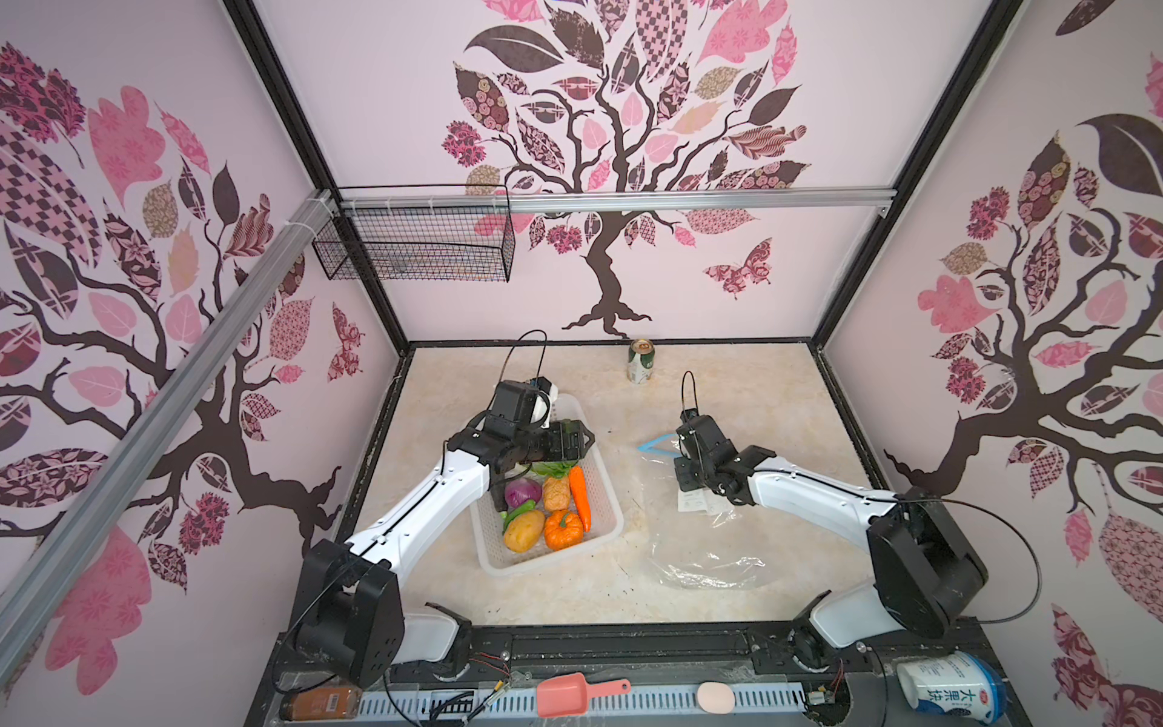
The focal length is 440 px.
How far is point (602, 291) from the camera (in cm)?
116.7
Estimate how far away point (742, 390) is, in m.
1.128
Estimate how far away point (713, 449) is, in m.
0.701
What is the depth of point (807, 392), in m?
1.135
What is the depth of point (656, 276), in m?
1.141
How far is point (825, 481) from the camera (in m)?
0.549
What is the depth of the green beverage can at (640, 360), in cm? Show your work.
Edge pixels: (637, 384), (644, 337)
Real size ≈ 12.3 cm
Apparent size = √((644 - 637)² + (384 - 337)²) = 48 px
Distance from the camera = focal length · real size / apparent size = 440 · 12.3 / 48 = 112.8 cm
